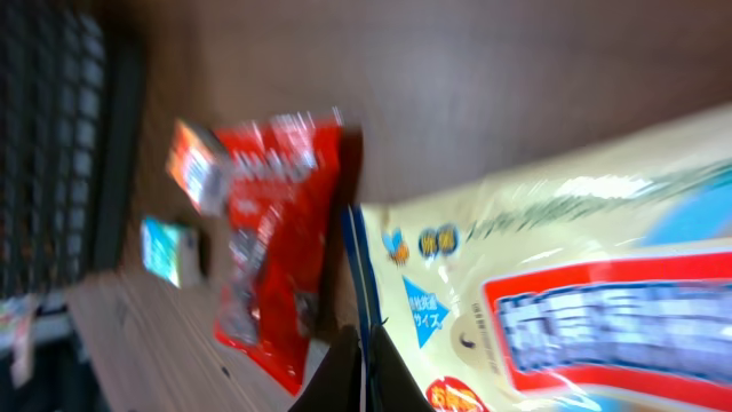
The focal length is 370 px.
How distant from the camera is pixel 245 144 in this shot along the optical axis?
265 mm

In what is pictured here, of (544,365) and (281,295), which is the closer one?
(544,365)

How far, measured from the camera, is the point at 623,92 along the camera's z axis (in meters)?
0.136

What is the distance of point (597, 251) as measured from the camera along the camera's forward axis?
0.412 feet

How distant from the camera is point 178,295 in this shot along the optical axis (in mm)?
381

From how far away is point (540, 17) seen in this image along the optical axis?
15.4 cm

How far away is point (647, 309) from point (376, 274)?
0.115 m

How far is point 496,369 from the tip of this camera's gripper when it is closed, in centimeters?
7.8

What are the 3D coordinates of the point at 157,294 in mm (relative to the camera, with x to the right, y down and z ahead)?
(-233, 102, 419)

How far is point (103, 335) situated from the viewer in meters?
0.555

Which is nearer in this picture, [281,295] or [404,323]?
[404,323]

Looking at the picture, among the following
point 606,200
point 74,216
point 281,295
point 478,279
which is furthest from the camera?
point 74,216

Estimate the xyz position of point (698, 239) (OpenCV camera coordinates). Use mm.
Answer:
(101, 10, 110)

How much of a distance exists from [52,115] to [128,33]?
0.500 feet

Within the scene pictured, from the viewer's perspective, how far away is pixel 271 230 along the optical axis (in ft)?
0.709

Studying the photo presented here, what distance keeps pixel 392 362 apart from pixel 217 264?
0.959 ft

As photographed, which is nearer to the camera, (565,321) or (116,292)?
(565,321)

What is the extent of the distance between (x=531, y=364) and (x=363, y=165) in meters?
0.132

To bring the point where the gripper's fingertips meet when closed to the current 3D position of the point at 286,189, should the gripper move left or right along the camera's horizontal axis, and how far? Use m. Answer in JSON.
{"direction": "left", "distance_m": 0.045}

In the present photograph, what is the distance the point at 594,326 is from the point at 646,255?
29mm

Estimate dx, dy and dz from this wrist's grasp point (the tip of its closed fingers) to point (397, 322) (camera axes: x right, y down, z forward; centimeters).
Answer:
(1.7, 2.1, 8.3)

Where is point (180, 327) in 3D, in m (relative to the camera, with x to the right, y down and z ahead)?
(-0.189, 0.127, 0.382)

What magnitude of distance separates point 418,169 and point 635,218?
0.320 ft

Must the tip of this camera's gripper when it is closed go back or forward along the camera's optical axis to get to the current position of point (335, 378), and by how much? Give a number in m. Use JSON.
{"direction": "back", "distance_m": 0.030}

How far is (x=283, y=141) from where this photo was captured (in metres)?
0.236

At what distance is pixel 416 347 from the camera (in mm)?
168

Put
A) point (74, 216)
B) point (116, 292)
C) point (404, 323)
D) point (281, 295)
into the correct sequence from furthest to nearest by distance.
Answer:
point (116, 292) → point (74, 216) → point (281, 295) → point (404, 323)
